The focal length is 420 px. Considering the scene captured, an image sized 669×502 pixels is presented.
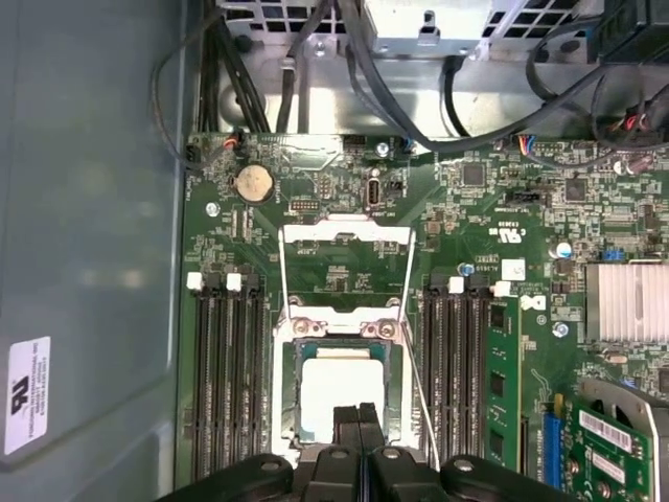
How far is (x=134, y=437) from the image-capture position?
7.23 inches

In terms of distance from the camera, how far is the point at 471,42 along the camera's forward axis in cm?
15.7

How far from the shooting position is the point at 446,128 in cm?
24.9

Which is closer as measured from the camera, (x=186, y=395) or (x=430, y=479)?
(x=430, y=479)

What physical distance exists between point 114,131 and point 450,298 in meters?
0.176

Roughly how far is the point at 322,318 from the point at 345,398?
0.142 ft

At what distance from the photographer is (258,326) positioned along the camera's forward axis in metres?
0.224

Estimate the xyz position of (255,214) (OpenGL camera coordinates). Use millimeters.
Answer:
(-43, 23, -232)

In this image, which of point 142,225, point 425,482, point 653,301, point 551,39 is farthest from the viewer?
point 551,39

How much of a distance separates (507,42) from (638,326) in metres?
0.178

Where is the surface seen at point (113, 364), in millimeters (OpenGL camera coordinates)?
(-88, -44, -165)

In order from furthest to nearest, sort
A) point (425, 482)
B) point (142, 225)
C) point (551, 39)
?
point (551, 39) → point (142, 225) → point (425, 482)

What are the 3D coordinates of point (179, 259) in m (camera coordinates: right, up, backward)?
(-0.084, -0.003, -0.228)

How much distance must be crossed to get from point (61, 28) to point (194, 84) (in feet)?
0.406

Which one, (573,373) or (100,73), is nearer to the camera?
(100,73)

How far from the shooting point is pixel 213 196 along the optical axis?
23.3cm

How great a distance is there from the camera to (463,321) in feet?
0.734

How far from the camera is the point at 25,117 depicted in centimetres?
11.3

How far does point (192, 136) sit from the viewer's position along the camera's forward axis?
234 mm

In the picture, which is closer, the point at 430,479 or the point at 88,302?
the point at 430,479

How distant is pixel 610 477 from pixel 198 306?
21.0cm

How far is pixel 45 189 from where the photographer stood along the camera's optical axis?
4.80 inches

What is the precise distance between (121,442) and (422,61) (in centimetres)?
25.7
